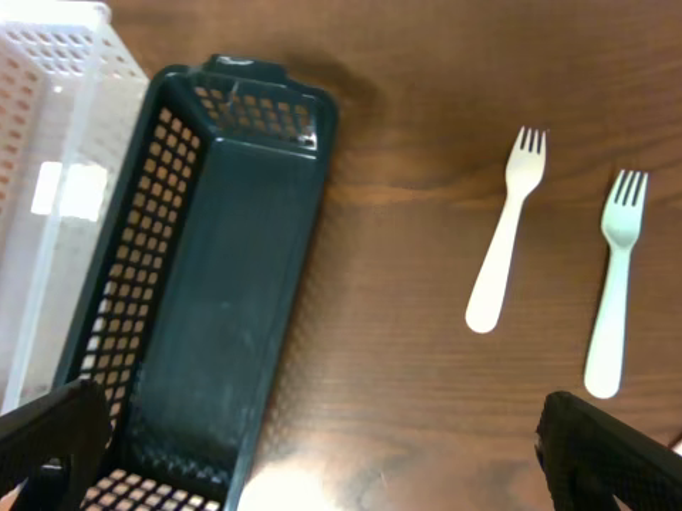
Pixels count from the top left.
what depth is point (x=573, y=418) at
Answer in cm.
About 8.5 centimetres.
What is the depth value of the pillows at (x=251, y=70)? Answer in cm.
Not in frame.
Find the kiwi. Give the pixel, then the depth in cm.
Kiwi not found.
